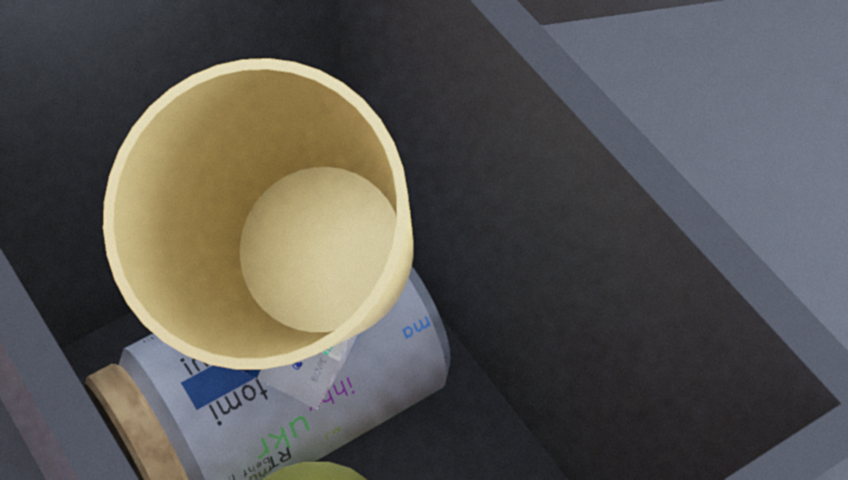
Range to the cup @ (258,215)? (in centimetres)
51.5 cm
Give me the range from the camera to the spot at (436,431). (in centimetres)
64.8 cm
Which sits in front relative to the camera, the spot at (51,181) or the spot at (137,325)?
the spot at (51,181)
